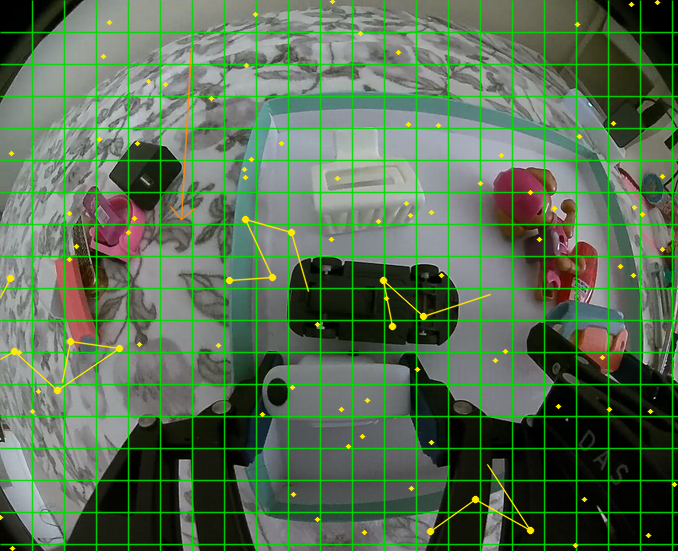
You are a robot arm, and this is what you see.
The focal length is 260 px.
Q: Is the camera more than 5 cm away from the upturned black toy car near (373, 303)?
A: Yes.
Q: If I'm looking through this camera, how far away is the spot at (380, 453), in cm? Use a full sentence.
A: The camera depth at the spot at (380, 453) is 12.0 cm.
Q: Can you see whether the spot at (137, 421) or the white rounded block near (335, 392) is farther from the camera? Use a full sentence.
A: Seen from the camera, of the spot at (137, 421) and the white rounded block near (335, 392) the further one is the spot at (137, 421).
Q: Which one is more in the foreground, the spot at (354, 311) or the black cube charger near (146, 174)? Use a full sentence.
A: Weighing the spot at (354, 311) against the black cube charger near (146, 174) for camera distance, the nearer is the spot at (354, 311).
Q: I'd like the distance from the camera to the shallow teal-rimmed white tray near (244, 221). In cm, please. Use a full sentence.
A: The distance from the camera to the shallow teal-rimmed white tray near (244, 221) comes out to 11.9 cm.
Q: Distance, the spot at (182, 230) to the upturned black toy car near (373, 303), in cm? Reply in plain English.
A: Straight-line distance, the spot at (182, 230) to the upturned black toy car near (373, 303): 13.0 cm.
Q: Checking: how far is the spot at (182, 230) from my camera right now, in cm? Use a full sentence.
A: The camera sees the spot at (182, 230) at a depth of 14.5 cm.
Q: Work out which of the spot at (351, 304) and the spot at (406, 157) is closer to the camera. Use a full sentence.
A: Looking at the spot at (351, 304) and the spot at (406, 157), the camera sits closer to the spot at (351, 304).
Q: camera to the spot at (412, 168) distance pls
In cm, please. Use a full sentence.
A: From where the picture was taken, the spot at (412, 168) is about 14.6 cm away.
